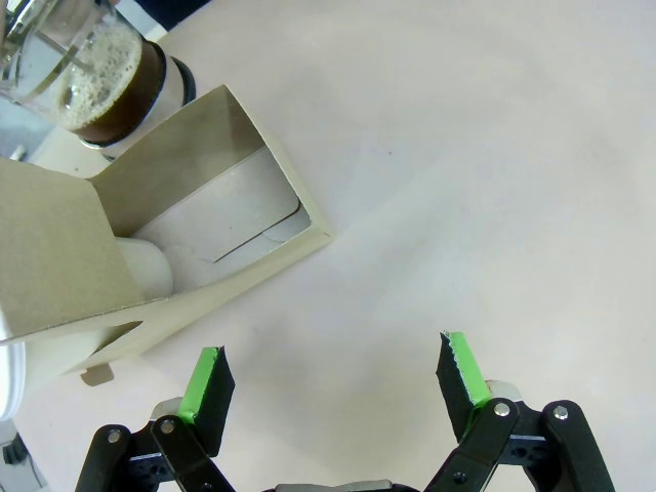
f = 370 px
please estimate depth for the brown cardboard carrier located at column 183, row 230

26.0 cm

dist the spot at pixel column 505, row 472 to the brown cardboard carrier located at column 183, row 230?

29.8 cm

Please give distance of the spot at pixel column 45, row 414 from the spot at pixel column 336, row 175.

36.2 cm

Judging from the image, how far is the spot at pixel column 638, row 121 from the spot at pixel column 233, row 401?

39.2 cm

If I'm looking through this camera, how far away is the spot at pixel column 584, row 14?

22.8 cm

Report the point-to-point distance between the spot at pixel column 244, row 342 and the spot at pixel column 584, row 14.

40.5 cm

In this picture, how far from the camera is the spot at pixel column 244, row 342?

24.8 cm

